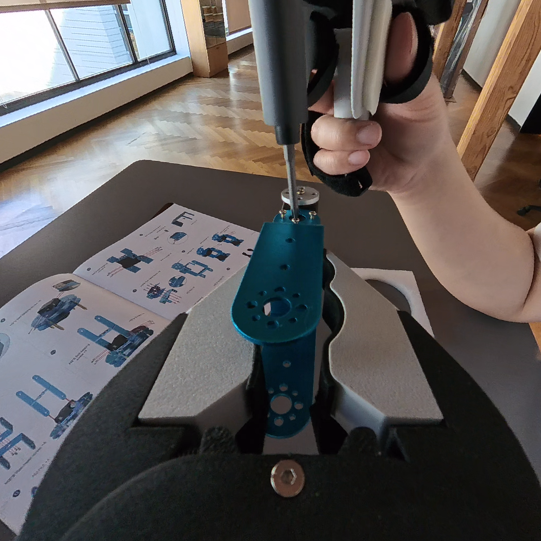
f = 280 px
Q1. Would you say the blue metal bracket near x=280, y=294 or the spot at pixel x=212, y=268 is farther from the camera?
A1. Farther: the spot at pixel x=212, y=268

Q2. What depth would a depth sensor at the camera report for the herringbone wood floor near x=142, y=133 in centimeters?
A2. About 366.6 centimetres from the camera.

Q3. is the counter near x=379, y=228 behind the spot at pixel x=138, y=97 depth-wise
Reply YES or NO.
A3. NO.

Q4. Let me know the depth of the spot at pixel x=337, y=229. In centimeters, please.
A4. Roughly 49.6 centimetres.

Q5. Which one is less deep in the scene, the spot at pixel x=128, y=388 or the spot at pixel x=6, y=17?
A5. Going with the spot at pixel x=128, y=388.

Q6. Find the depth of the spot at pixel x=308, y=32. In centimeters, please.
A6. The depth is 14.5 centimetres.

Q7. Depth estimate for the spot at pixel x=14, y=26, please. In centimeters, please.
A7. Looks like 319.9 centimetres.

